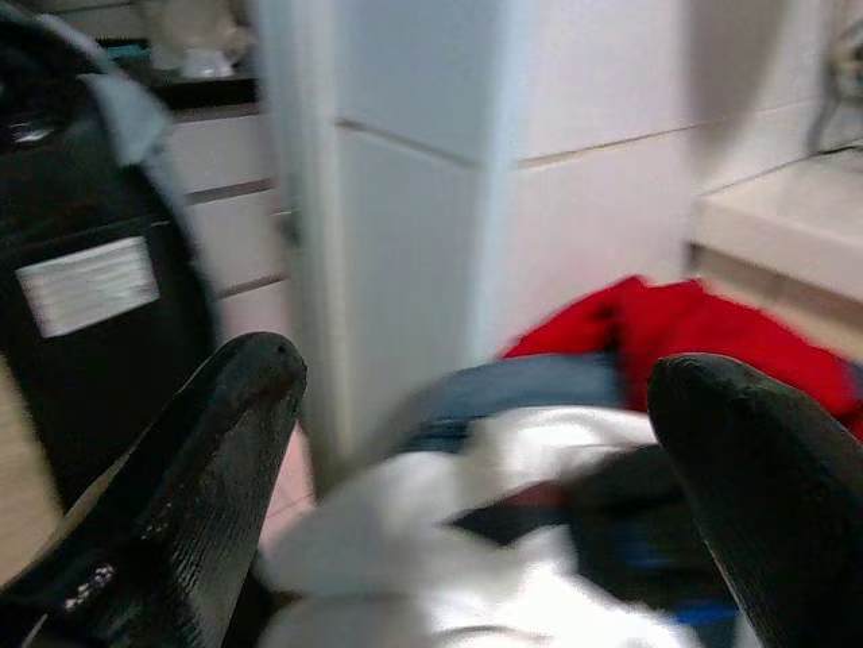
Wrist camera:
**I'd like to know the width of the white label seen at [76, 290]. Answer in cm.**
Maybe 5 cm.

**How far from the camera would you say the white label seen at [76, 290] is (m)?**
0.34 m or so.

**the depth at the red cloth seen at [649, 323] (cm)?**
Around 27 cm.

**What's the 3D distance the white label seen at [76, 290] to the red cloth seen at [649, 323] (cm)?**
Somewhere around 34 cm.

